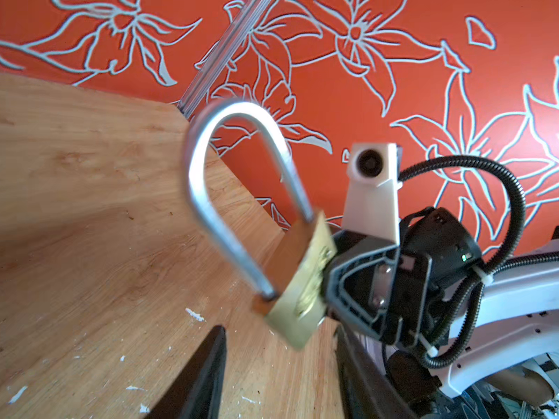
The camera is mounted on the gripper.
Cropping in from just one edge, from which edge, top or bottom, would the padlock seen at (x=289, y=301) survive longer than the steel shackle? Top
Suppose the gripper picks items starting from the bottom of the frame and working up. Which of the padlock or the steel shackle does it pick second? The steel shackle
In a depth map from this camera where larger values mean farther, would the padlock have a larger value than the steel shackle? Yes
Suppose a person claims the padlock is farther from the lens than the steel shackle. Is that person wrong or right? Right
